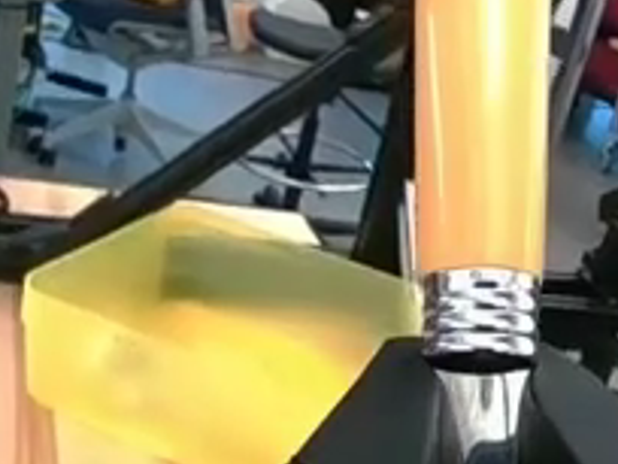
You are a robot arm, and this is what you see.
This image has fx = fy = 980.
By my estimate, the surface at x=162, y=277 is 657 mm from the camera.
Comparing the surface at x=304, y=283 and the surface at x=249, y=50, the smaller distance from the camera belongs to the surface at x=304, y=283.
The estimated depth of the surface at x=398, y=322 from the camera is 635 mm.
The distance between the lens and the surface at x=274, y=286 is 661 mm.
The estimated depth of the surface at x=434, y=147 from the camera is 98 mm.
The range from the camera to the surface at x=204, y=420 is 494 mm.
A straight line from the surface at x=249, y=50 to the surface at x=434, y=147 would be 3224 mm long.
